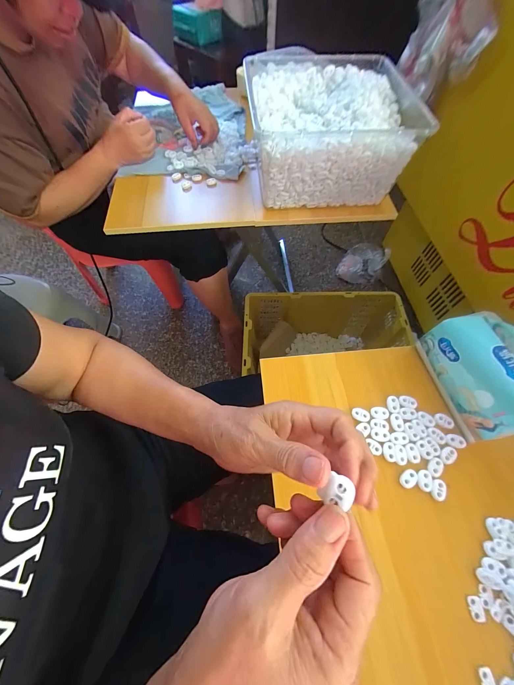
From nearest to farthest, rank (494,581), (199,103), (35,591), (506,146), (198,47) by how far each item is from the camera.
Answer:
(35,591) → (494,581) → (199,103) → (506,146) → (198,47)

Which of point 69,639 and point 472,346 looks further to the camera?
point 472,346

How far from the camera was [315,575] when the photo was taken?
13.2 centimetres

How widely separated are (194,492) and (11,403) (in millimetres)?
369

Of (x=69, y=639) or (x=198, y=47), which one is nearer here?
(x=69, y=639)

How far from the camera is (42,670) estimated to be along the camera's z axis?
7.50 inches

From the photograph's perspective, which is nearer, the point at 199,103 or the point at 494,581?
the point at 494,581

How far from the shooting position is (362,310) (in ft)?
2.757

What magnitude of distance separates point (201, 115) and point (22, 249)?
1.155m

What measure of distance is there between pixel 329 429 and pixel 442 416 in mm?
234

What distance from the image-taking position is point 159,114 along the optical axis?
0.692 m

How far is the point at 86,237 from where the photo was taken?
668mm

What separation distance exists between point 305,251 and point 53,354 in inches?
43.47

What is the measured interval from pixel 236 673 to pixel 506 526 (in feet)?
1.051

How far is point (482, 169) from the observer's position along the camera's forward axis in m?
0.834

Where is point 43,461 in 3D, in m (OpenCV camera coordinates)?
(-0.154, 0.086, 0.182)

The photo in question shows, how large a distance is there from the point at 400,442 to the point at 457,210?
1.075 metres

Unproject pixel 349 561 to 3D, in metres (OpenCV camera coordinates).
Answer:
(0.052, 0.123, 0.142)

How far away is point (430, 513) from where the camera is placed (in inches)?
11.18

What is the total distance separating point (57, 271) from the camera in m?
1.130

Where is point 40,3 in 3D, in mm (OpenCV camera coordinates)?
(-320, -503, 374)

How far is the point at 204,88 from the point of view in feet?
2.400

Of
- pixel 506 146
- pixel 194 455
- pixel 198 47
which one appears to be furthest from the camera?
pixel 198 47
